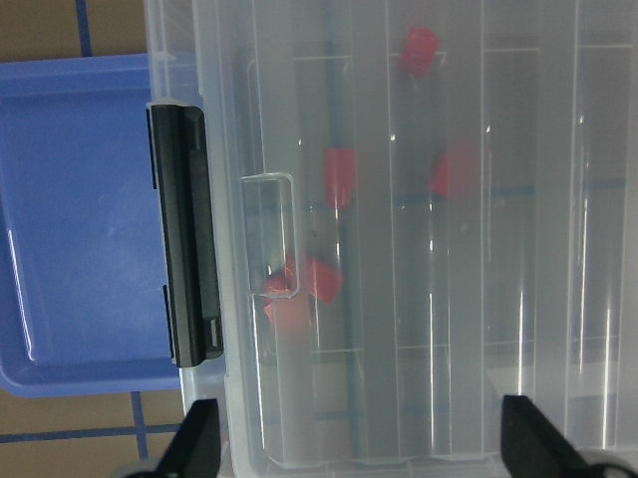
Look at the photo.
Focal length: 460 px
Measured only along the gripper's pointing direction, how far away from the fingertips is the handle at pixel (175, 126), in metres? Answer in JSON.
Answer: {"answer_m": 0.149}
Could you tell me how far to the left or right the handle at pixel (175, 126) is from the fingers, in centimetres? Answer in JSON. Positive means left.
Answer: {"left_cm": 10.7}
